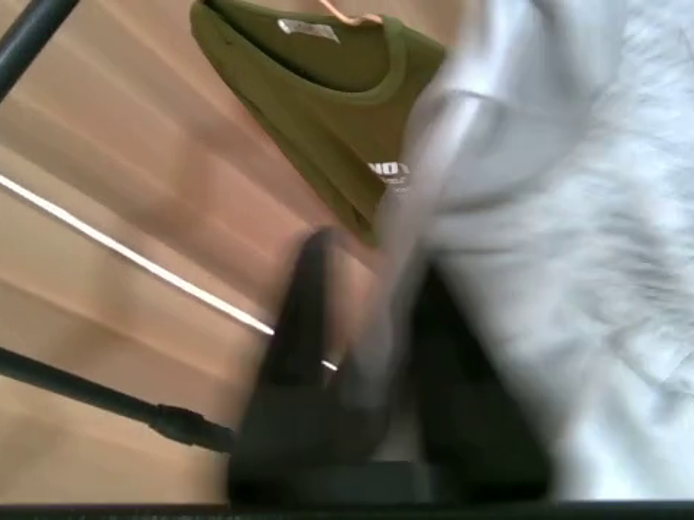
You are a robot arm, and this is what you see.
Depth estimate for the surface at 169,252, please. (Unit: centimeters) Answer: Depth: 64.0 centimeters.
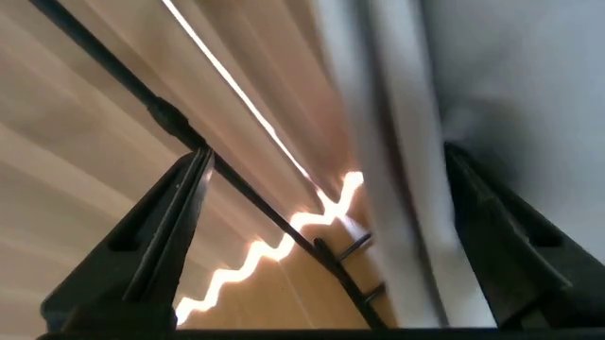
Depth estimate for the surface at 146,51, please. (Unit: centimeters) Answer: Depth: 55.9 centimeters.
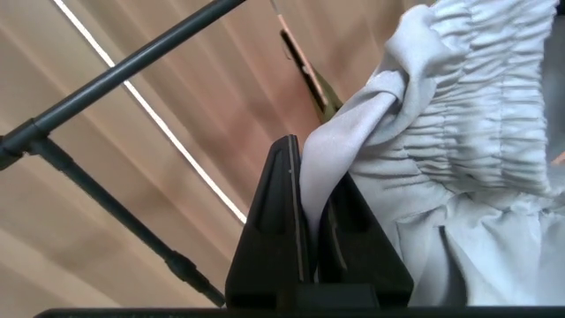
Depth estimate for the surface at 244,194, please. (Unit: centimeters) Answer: Depth: 74.7 centimeters.
